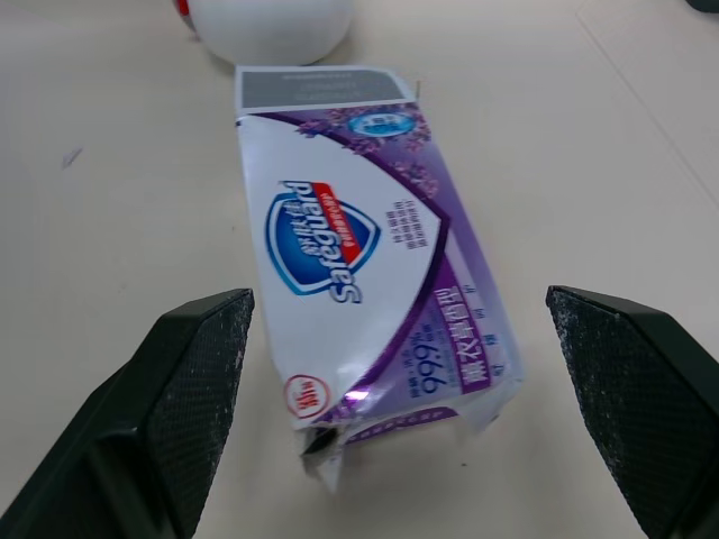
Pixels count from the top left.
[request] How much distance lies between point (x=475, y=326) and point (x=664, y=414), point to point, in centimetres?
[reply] 4.3
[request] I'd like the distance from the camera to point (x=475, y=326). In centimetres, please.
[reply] 10.2
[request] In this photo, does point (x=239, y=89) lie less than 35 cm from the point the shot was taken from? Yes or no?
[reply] yes
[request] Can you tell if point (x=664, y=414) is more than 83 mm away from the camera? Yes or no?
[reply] no
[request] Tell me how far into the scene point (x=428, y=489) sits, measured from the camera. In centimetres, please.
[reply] 11.1
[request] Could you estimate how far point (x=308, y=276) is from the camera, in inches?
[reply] 4.1
